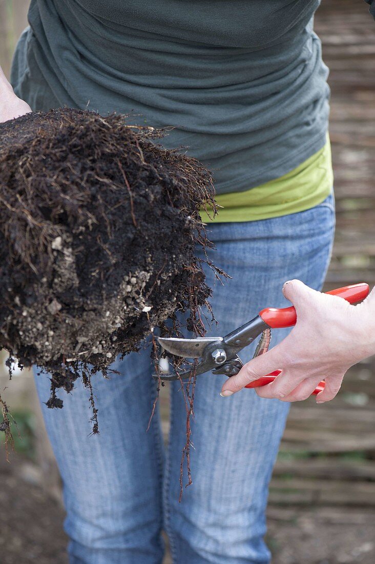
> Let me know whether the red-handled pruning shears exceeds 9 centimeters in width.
no
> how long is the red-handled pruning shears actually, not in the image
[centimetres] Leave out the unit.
20.8
